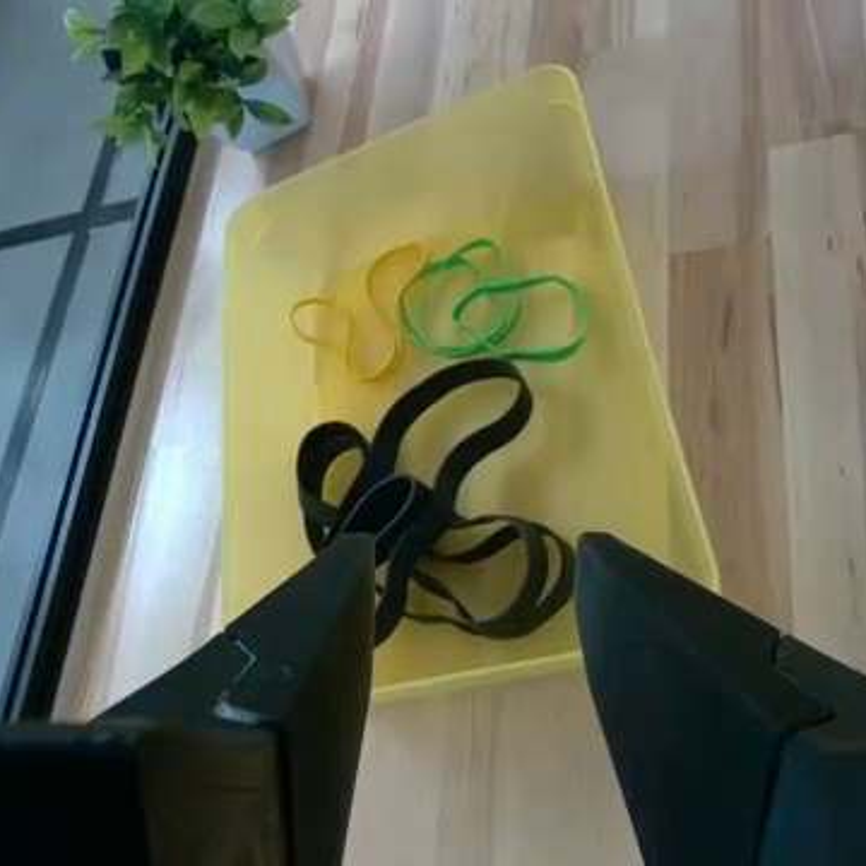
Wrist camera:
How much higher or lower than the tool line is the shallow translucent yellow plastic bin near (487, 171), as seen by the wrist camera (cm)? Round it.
up: 5

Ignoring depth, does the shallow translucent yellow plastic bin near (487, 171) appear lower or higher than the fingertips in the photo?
higher

